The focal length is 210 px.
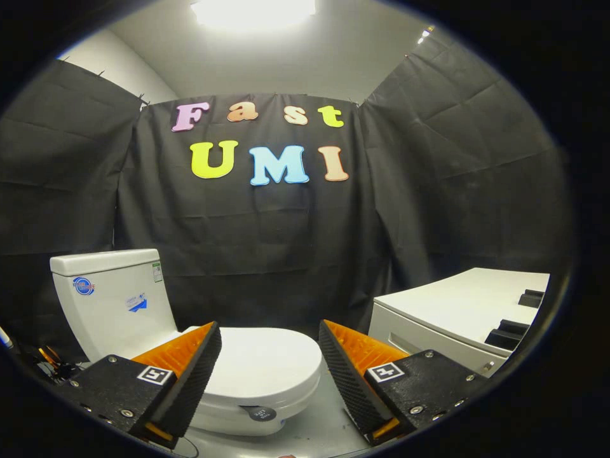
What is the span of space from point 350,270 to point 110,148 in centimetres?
181.5

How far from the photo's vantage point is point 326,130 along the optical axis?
137.5 centimetres

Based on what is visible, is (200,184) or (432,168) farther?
(200,184)

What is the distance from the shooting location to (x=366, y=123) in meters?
1.356

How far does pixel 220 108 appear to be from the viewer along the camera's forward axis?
120.1 centimetres

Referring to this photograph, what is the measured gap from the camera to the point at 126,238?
2.861ft

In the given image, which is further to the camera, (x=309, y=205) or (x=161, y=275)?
(x=309, y=205)

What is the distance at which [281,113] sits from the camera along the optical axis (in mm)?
1317

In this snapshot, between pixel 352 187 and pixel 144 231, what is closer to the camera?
pixel 144 231

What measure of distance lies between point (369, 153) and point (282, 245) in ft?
3.070

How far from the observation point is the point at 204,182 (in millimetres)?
1086

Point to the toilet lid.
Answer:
[267,363]

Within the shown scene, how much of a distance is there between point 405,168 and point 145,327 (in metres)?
1.408

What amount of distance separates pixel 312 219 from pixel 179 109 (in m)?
1.386

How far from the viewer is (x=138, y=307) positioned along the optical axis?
37.3 cm

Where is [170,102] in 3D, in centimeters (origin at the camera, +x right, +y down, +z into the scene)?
(-100.5, -120.1, 109.7)

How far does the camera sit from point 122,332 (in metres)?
0.282

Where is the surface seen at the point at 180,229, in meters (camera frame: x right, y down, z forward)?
(-0.690, -0.004, 1.011)

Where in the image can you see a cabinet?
(457,312)
